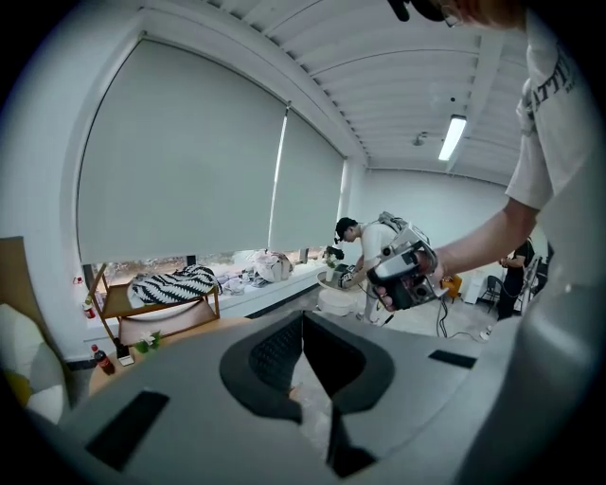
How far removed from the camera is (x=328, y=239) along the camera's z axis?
280.2 cm

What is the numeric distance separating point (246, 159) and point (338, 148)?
2.006 metres

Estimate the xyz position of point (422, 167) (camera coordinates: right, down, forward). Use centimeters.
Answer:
(286.5, -183.3, 259.1)

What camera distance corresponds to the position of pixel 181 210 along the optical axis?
92.0 centimetres

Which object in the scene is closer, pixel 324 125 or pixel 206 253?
pixel 206 253

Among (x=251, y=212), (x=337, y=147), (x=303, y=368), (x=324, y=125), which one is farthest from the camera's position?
(x=337, y=147)

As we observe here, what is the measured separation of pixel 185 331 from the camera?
638 mm

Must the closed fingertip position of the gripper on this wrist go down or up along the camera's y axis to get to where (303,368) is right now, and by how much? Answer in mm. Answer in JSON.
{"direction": "down", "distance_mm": 1020}

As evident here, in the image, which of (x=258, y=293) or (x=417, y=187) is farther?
(x=417, y=187)

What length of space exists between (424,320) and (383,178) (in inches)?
130.44

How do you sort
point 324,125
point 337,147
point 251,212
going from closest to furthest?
1. point 251,212
2. point 324,125
3. point 337,147

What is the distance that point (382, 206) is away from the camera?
331.7 centimetres

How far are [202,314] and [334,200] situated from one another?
8.854 ft

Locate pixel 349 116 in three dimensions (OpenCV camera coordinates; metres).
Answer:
(0.779, -2.117, 1.863)

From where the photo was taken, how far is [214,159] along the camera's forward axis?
40.19 inches

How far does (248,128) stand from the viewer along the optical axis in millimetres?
1161

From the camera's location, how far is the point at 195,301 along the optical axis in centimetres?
94.8

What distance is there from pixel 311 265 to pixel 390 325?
150.7 cm

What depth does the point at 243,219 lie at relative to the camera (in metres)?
1.390

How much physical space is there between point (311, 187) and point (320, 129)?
98.0 centimetres

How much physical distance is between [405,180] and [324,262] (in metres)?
2.944

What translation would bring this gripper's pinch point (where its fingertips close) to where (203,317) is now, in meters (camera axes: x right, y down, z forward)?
(-0.694, 0.458, 0.689)

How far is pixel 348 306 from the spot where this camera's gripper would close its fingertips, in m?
1.852

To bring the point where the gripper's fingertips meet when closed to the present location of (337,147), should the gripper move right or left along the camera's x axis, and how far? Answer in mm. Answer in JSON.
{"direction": "right", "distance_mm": 654}

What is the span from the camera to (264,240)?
5.418 ft

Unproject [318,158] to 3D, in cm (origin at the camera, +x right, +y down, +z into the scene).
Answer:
(24.9, -137.4, 210.4)

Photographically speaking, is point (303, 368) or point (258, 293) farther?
point (258, 293)
